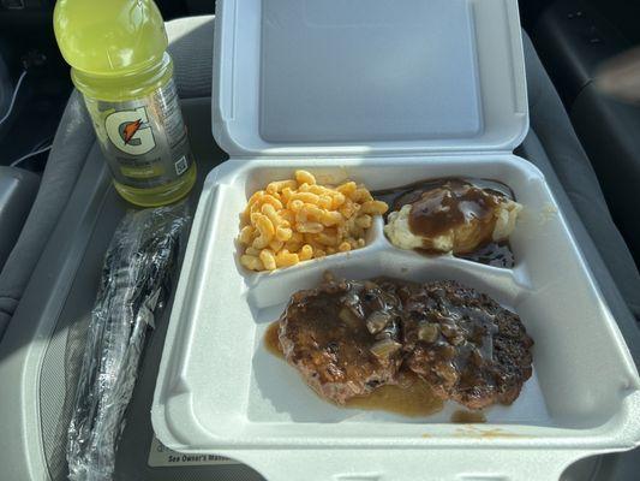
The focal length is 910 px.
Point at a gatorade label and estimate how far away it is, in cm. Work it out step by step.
Position in the image: (143, 137)
Edge pixels: (85, 98), (178, 177)
Span in the image = sqrt((178 - 85)**2 + (177 - 98)**2) = 122 px
Actual span ~ 8.8 cm
Distance = focal length * actual span / span in the image = 910 * 8.8 / 122 = 65.6 cm
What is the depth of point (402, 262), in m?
0.664
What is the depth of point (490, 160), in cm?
68.6
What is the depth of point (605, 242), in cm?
68.4
